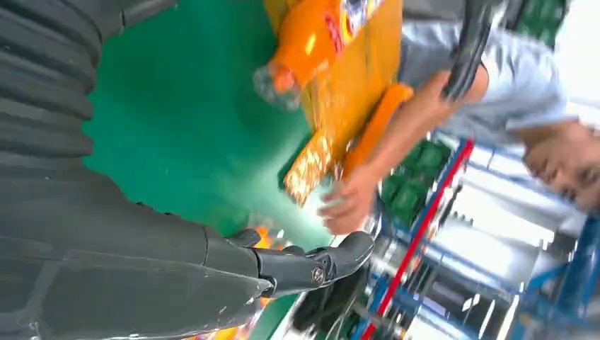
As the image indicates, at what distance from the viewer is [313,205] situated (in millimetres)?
651

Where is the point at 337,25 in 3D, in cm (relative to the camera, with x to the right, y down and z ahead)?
(4.0, -15.9, 33.1)

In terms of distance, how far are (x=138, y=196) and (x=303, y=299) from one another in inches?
27.44

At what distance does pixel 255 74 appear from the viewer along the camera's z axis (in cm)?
34.8

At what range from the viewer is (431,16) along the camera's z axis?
1.105 metres

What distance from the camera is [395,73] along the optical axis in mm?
687

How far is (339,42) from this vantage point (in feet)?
1.128

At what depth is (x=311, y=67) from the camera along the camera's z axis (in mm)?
335

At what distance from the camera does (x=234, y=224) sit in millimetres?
449

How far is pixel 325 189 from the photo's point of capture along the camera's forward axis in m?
0.664

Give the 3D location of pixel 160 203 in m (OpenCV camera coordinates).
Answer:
(-0.146, 0.033, 0.319)

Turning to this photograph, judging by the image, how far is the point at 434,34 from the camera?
820mm

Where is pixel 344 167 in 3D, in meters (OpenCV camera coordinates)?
(0.094, -0.010, 0.658)
